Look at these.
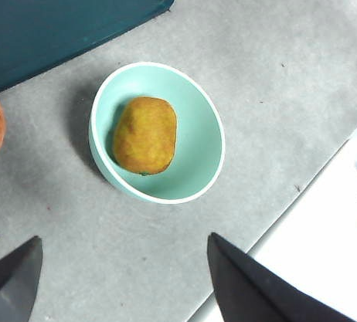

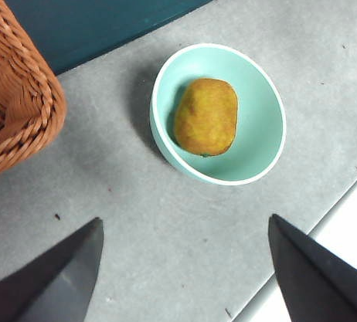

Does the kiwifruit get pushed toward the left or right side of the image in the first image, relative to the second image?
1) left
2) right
1)
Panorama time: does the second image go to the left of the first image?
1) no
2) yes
2)
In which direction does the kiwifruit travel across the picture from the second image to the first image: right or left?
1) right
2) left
2)
